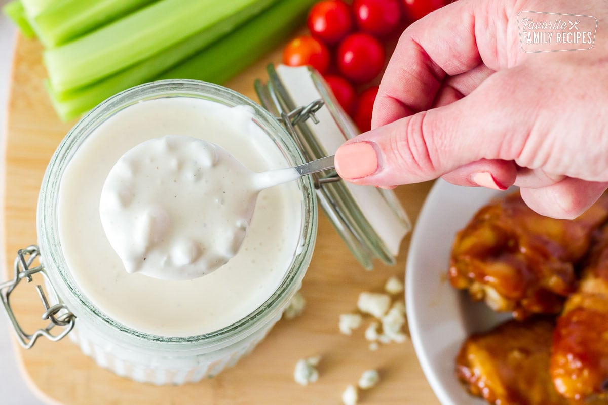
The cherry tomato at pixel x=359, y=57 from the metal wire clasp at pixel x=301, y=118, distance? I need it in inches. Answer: About 3.6 inches
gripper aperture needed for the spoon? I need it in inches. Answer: About 1.8 inches
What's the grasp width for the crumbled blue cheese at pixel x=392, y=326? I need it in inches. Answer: About 0.4 inches
